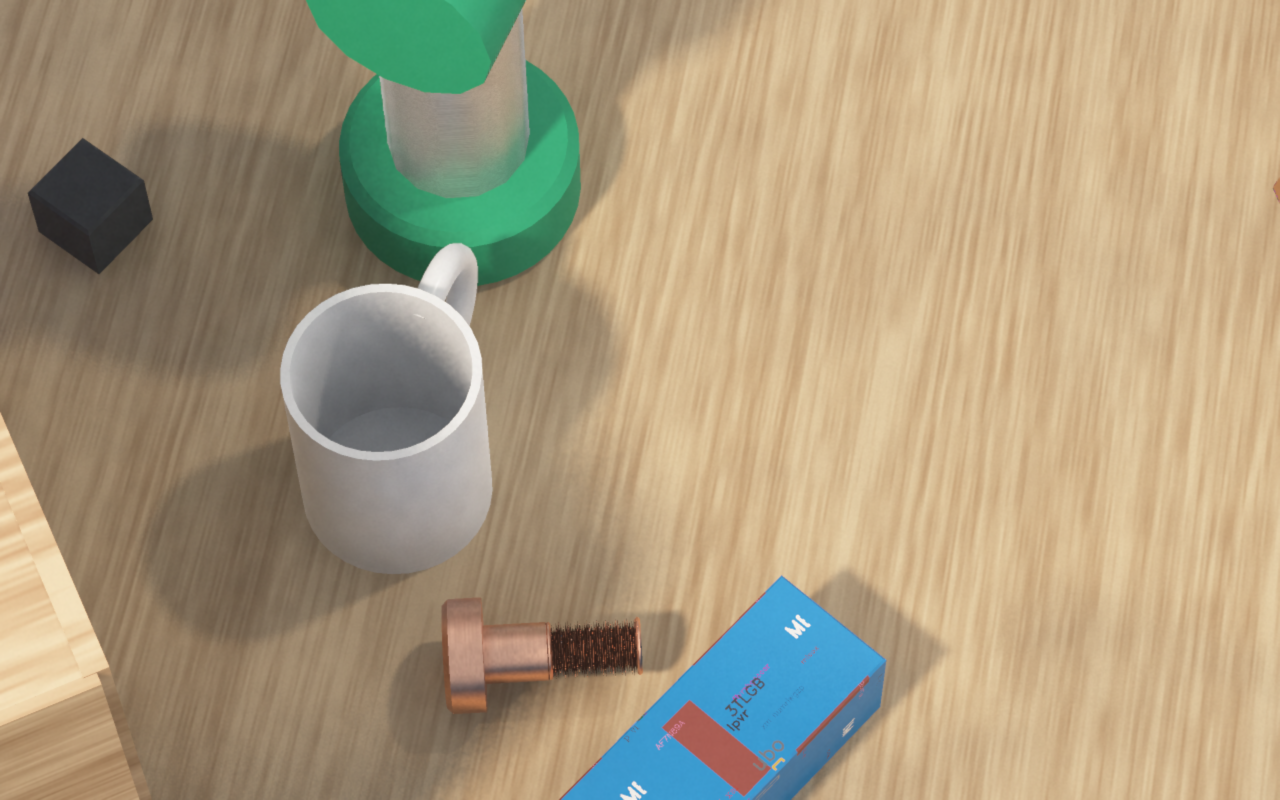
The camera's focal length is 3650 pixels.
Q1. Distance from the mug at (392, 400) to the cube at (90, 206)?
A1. ~13 cm

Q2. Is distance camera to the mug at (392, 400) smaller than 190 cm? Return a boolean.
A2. true

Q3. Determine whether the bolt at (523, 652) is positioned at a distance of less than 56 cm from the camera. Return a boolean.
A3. false

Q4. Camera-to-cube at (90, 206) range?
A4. ~127 cm

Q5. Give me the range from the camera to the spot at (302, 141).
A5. ~132 cm

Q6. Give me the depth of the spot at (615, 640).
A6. ~120 cm

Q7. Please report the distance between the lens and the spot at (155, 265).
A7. ~130 cm

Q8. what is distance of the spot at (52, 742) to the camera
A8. ~95 cm

